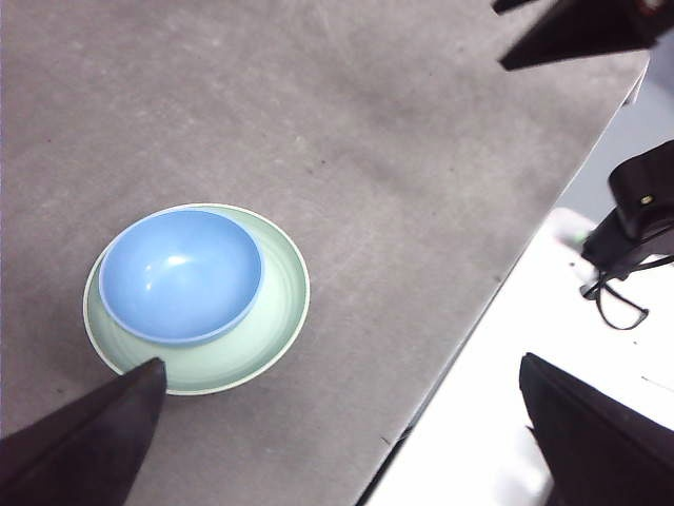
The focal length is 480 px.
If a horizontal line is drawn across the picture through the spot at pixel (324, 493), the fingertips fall above it.
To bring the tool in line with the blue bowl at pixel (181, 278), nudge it left.
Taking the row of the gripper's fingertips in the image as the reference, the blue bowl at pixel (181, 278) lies above it.
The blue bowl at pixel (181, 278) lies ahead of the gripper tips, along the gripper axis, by 32.4 cm.
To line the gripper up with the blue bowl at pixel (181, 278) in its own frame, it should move 16.0 cm to the left and 11.6 cm down.
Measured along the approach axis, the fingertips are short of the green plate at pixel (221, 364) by 26.2 cm.
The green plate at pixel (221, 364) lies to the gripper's left.
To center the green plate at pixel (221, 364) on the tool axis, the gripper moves 11.1 cm to the left and 17.2 cm down.
